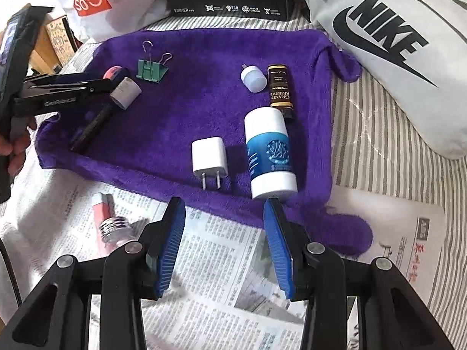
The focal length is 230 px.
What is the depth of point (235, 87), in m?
0.261
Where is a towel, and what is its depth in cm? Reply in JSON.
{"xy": [181, 98], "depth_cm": 26.8}
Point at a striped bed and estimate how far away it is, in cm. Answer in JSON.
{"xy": [389, 159], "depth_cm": 19.1}
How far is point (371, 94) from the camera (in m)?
0.231
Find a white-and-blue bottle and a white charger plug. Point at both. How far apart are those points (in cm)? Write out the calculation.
White-and-blue bottle: pixel (271, 152), depth ≈ 17.6 cm
White charger plug: pixel (209, 157), depth ≈ 19.4 cm
Difference in the image plane ≈ 4.9 cm
Depth difference = 19.4 - 17.6 = 1.8 cm
Total distance = √(difference in the image plane² + depth difference²) = √(4.9² + 1.8²) = 5.2 cm
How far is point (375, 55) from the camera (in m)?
0.201
